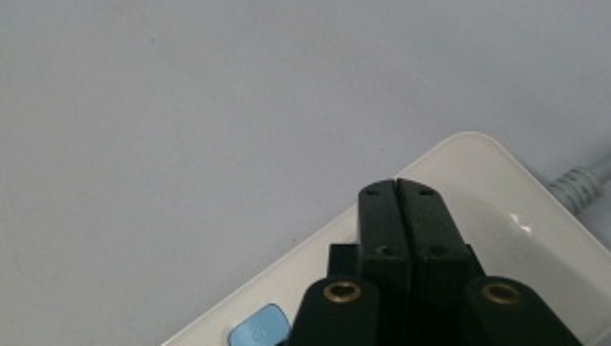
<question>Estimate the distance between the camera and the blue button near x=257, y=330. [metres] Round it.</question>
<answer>0.13</answer>
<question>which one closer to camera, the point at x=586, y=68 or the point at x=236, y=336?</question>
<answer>point at x=236, y=336</answer>
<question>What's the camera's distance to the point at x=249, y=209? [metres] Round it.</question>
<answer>0.18</answer>
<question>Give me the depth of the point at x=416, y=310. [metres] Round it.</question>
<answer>0.07</answer>
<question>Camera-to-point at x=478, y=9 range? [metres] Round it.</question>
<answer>0.19</answer>
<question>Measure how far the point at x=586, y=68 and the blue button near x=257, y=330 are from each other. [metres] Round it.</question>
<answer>0.15</answer>
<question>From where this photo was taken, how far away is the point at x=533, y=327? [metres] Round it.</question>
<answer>0.06</answer>
